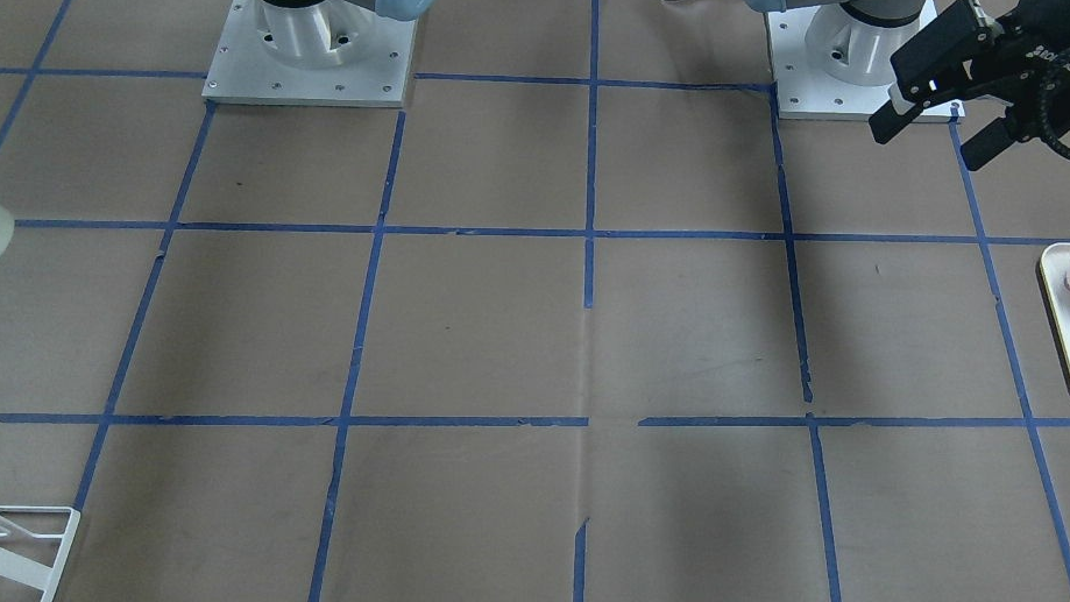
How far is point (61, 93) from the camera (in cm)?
104.2
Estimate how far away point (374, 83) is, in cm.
105.0
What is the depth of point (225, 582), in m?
0.757
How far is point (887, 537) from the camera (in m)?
0.806
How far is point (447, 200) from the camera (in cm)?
98.6
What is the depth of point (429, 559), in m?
0.774
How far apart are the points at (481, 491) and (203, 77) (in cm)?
68.2
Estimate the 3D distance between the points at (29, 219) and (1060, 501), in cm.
118.7
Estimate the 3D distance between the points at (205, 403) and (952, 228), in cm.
86.7
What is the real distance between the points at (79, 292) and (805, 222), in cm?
83.0
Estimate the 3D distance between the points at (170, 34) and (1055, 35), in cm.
111.0
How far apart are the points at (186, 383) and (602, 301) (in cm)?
44.7
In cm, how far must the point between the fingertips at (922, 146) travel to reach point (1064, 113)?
9.2
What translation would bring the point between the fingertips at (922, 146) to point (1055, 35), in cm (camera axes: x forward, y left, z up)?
-11.3, -3.7, 4.0
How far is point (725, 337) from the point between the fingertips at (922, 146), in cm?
38.4
